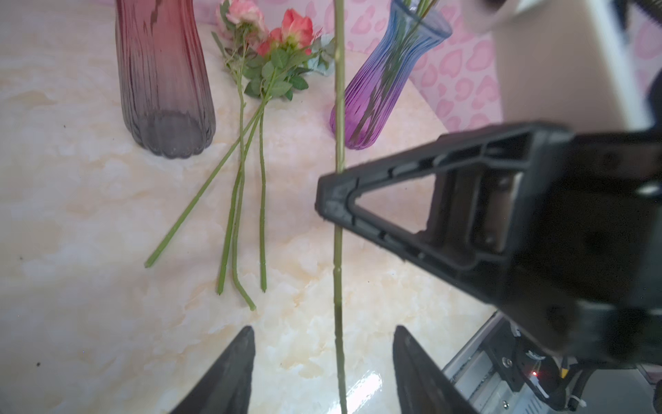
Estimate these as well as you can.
Setting something down next to the pink vase @ column 164, row 82 but not between the purple vase @ column 412, row 36 and the pink vase @ column 164, row 82, which side of the pink vase @ column 164, row 82 should it go, right or left?
=> left
Moving from the pink vase @ column 164, row 82 to the purple vase @ column 412, row 36, does the horizontal pixel coordinate increase?
=> yes
